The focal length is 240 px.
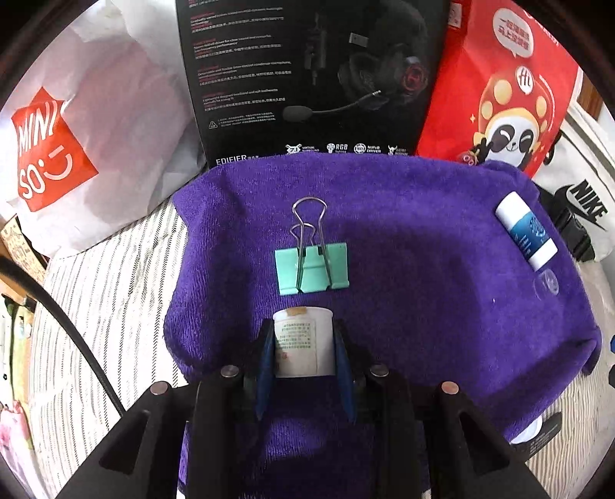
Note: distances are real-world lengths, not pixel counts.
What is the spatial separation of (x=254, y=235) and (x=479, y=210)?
0.21 m

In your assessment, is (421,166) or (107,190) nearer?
(107,190)

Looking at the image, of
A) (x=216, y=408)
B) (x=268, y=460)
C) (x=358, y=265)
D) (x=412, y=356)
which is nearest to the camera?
(x=216, y=408)

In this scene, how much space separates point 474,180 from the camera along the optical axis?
0.556ft

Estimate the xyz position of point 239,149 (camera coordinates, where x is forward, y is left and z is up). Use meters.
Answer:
(0.182, 0.056, 0.102)

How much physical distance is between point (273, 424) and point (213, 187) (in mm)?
144

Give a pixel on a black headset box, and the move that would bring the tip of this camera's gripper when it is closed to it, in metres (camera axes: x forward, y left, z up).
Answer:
(307,77), offset (0.005, -0.003, 0.177)

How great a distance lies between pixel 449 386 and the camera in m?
0.06

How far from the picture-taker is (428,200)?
17.7cm

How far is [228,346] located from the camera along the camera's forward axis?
0.338ft

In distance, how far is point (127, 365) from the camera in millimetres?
114

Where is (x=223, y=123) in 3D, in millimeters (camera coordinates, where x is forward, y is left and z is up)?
(159, 65, 116)

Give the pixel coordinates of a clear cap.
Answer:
(545, 286)

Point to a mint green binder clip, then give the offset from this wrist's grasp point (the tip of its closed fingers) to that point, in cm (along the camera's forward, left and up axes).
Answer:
(311,268), offset (0.0, -0.5, 3.3)

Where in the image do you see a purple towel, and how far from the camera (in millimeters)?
[423,268], 147 millimeters

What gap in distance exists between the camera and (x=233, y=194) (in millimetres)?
148

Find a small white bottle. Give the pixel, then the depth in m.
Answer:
(302, 341), 0.097 m

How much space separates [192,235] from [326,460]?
14.1cm

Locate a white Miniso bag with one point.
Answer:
(77, 146)

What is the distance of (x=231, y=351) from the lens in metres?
0.10

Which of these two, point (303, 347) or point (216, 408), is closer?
point (216, 408)

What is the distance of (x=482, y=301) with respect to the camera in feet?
0.44

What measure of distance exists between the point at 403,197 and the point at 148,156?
0.21m
